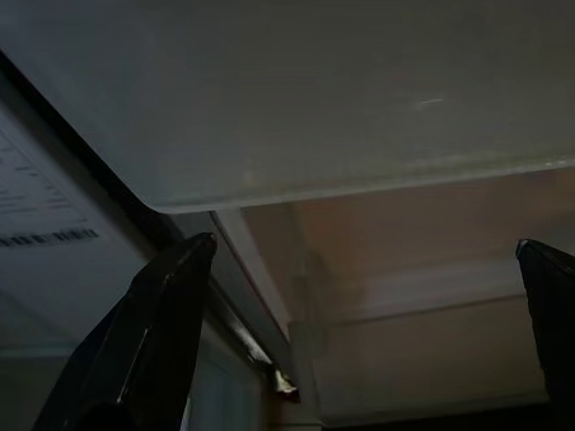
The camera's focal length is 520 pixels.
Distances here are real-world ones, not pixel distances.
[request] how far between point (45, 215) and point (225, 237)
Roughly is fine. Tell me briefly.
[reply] Straight-line distance, point (45, 215) to point (225, 237): 4 in.
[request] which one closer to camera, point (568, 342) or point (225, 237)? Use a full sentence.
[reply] Checking point (568, 342) against point (225, 237), the one with less depth is point (568, 342).
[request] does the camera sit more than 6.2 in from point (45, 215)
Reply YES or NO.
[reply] YES
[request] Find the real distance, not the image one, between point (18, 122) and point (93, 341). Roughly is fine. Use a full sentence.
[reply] Taking depth into account, point (18, 122) and point (93, 341) are 7 in apart.
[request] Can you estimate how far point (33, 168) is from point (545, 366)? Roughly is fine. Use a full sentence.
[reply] The 3D distance between point (545, 366) and point (33, 168) comes to 9 in.
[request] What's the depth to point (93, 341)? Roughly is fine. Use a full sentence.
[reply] Along the camera's viewing axis, point (93, 341) is 3 in out.
